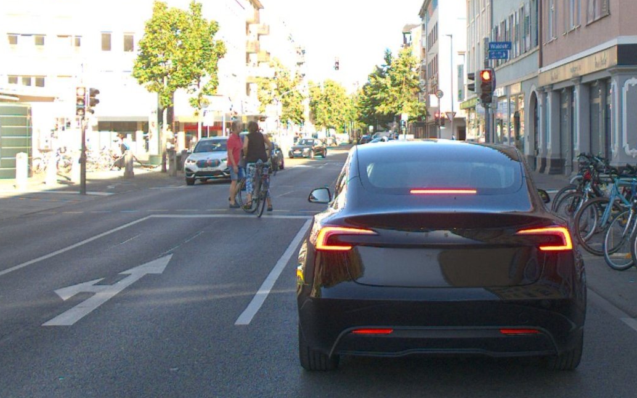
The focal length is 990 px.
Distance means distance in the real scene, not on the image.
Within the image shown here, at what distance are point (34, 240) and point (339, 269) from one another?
11.0 meters

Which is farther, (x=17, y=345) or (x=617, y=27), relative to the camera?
(x=617, y=27)

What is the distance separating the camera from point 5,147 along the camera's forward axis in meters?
37.4

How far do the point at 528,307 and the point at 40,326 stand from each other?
441 centimetres

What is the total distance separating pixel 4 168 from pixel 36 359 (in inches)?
1256

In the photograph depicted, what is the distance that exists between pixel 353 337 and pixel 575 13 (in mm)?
29723

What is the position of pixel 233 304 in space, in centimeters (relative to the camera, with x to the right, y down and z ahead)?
(-76, 90, 916)

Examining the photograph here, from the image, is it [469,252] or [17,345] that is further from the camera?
[17,345]

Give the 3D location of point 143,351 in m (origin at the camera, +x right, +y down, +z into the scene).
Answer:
(-1.22, 1.02, 7.24)

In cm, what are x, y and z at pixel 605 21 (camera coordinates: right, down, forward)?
(837, -493, 2830)

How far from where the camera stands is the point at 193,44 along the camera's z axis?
44.6 metres

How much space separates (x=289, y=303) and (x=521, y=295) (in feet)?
12.7

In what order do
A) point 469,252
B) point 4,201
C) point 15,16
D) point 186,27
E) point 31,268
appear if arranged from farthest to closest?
1. point 15,16
2. point 186,27
3. point 4,201
4. point 31,268
5. point 469,252

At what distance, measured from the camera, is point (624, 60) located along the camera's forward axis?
26.4 meters

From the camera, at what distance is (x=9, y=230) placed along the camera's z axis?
18182mm

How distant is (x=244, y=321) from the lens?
27.4 feet

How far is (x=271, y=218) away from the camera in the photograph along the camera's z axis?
18293mm

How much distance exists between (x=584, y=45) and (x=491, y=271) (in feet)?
88.4

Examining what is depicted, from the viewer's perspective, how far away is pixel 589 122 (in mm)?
31675

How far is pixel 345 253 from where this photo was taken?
579 centimetres

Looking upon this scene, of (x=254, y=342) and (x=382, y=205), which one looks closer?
(x=382, y=205)

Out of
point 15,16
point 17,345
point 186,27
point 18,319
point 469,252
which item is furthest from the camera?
point 15,16

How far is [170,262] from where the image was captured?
12217 mm
